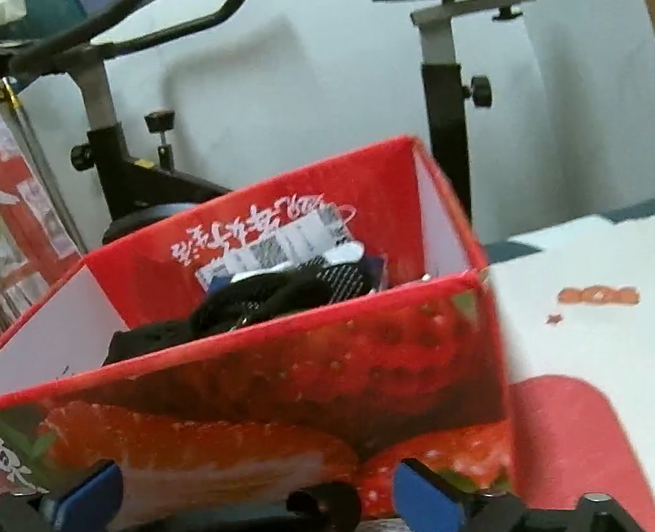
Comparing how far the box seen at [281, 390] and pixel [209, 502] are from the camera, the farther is pixel [209, 502].
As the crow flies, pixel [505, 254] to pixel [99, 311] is 35.8 cm.
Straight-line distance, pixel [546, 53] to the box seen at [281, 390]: 93.5 cm.
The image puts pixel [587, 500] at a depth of 8.6 cm.
